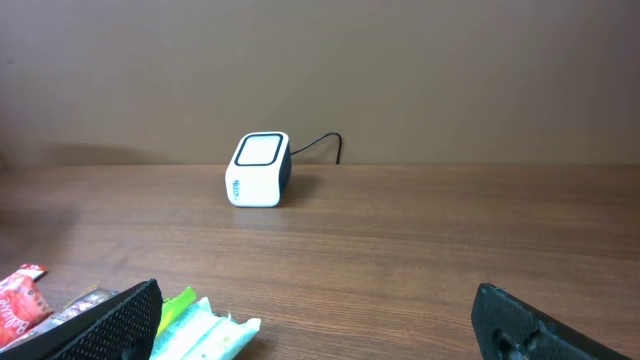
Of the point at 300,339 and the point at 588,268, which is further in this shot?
the point at 588,268

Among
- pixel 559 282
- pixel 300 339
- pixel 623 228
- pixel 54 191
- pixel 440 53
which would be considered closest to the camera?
pixel 300 339

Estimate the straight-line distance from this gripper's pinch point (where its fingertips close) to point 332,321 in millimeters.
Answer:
237

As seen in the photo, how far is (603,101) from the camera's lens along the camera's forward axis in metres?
0.50

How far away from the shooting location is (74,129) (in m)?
0.76

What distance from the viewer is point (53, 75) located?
70.0 cm

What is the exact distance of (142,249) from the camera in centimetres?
44.6

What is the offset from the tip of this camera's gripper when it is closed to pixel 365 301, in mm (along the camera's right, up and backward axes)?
(49, -89, -233)

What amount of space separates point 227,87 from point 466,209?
47.5 cm

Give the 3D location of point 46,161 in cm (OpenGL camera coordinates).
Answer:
(-69.3, 4.4, -82.3)

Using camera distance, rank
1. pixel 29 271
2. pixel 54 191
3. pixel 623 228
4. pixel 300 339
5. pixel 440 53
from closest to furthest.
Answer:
1. pixel 300 339
2. pixel 623 228
3. pixel 29 271
4. pixel 440 53
5. pixel 54 191

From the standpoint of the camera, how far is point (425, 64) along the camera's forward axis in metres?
0.53

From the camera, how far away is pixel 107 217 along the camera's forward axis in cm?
53.9

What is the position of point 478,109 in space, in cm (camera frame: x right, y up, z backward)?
(27.3, 11.7, -54.6)

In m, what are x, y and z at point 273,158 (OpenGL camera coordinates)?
(-0.069, 0.032, -0.519)

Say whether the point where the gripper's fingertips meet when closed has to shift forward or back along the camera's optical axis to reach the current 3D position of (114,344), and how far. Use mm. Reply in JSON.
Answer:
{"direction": "back", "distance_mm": 20}

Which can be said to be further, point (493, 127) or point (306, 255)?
point (493, 127)

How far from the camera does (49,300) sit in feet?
1.22

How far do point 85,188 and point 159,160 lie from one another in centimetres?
15.4

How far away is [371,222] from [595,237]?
26.4 cm

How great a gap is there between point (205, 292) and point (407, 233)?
0.838 ft

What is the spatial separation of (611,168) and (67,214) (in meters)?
0.92

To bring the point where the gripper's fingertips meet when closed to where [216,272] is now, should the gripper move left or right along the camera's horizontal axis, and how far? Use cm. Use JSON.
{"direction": "left", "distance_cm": 12.1}

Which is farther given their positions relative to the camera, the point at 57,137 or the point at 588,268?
the point at 57,137

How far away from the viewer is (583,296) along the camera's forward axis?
0.31 metres

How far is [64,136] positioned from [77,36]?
10.14 inches

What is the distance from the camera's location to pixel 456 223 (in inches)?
16.98
